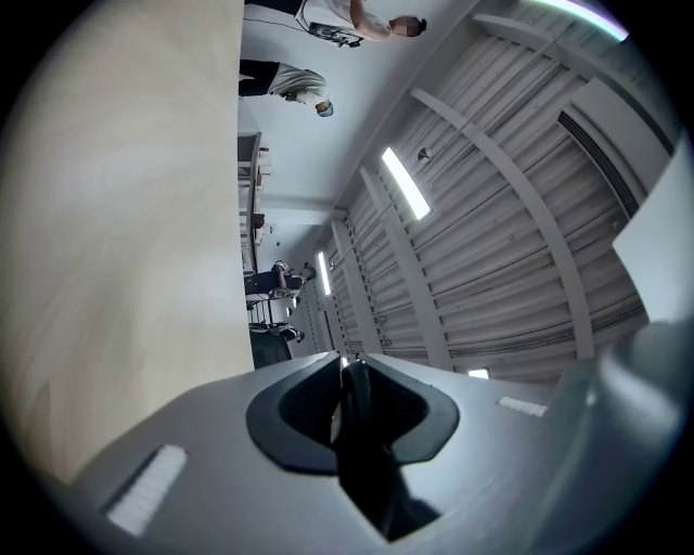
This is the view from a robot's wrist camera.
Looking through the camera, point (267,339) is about 4.0 ft away.
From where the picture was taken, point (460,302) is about 6.3 ft away.
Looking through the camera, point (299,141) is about 7.8 ft away.
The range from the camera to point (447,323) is 6.9 ft.
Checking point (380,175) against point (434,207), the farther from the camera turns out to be point (380,175).
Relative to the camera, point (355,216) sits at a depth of 13.3 ft.
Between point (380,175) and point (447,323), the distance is 10.1 ft.
